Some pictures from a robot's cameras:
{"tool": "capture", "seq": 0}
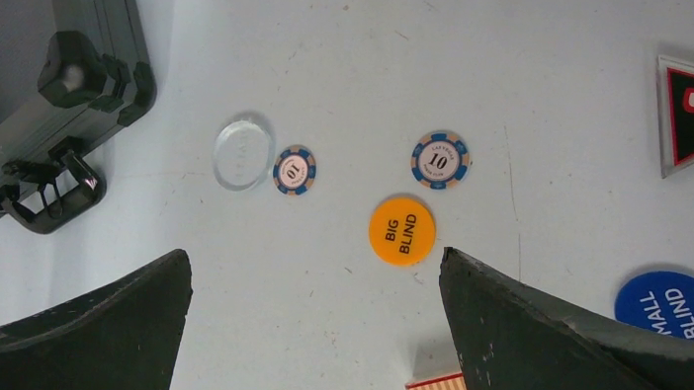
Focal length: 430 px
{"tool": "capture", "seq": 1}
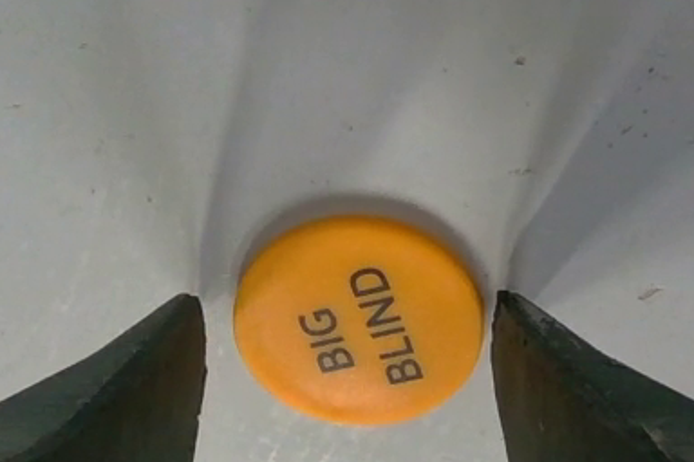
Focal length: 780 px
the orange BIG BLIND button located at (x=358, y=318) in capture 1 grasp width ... 0.047 metres
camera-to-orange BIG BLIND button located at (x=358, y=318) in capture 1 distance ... 0.146 metres
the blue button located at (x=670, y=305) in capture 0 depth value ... 0.232 metres
